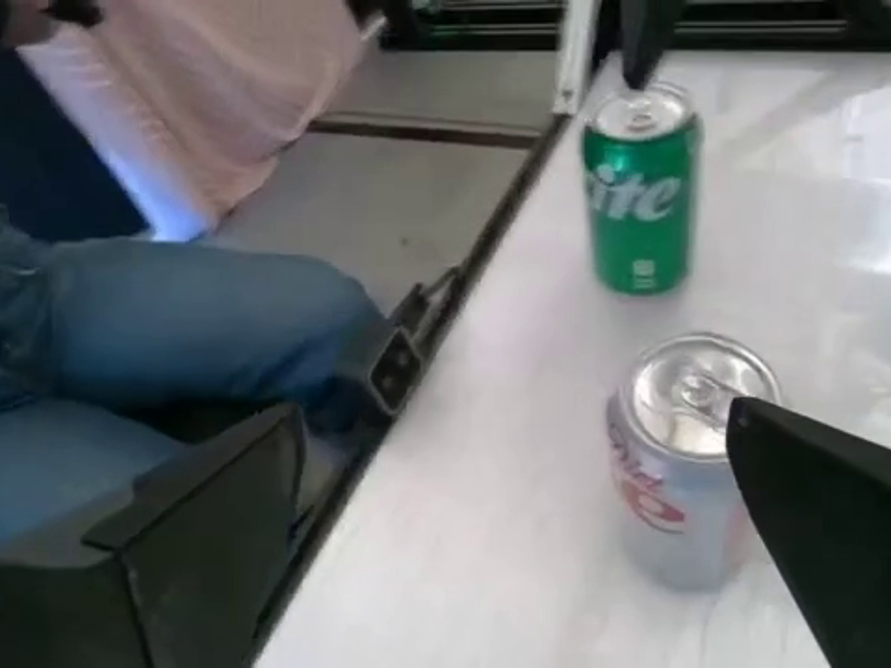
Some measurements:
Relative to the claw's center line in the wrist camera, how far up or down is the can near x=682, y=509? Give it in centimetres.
In the wrist view, the vertical jog that puts the tool tip in line with the can near x=682, y=509 is 8.1 cm down.
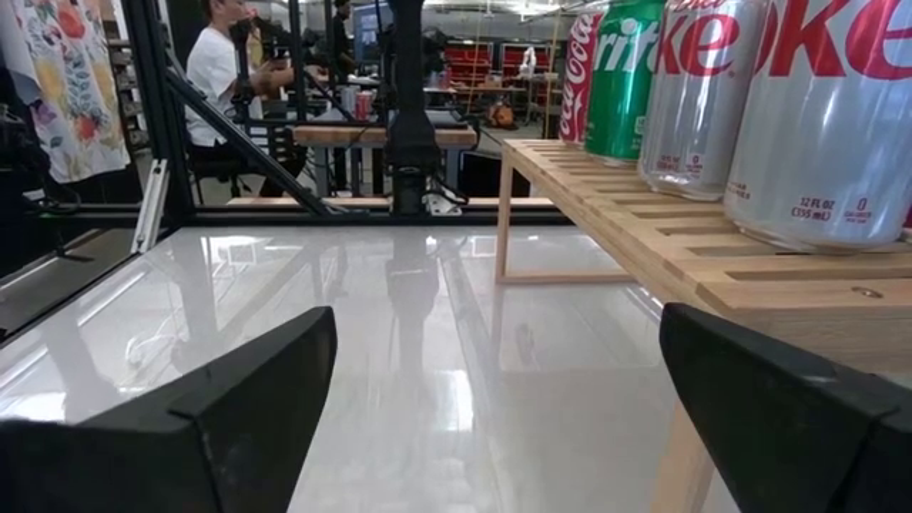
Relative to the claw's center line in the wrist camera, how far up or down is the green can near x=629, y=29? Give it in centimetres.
In the wrist view, the vertical jog that puts the tool tip in line with the green can near x=629, y=29 is 9.4 cm up.
